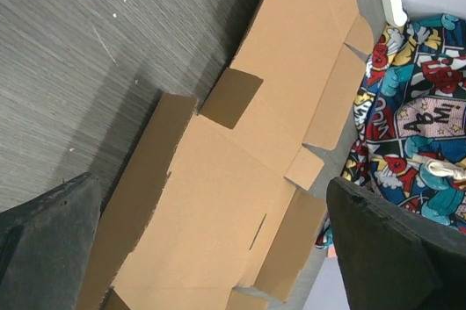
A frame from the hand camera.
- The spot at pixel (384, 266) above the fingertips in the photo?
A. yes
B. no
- B. no
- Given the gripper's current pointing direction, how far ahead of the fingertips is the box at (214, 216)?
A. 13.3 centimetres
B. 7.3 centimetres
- A. 13.3 centimetres
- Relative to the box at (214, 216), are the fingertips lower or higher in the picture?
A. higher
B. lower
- A. higher
